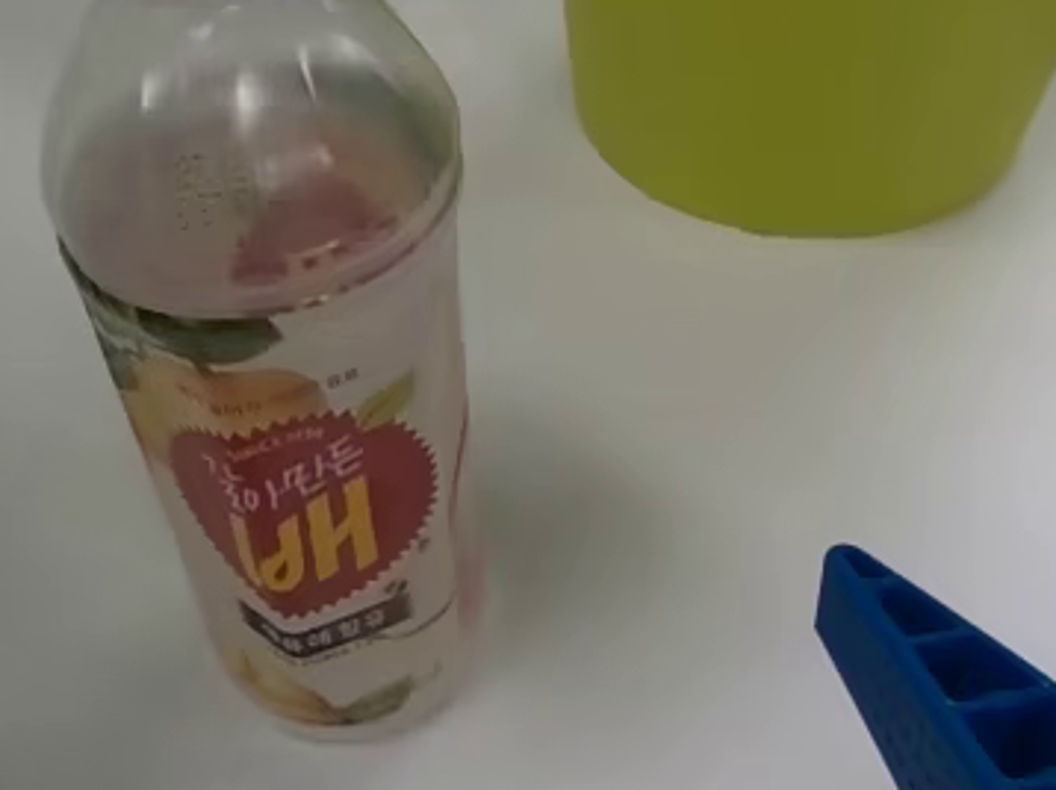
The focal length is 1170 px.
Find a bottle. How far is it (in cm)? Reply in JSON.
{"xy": [255, 198], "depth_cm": 16.1}
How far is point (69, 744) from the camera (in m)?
0.27
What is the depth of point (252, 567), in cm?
21.8
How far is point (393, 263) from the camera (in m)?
0.17
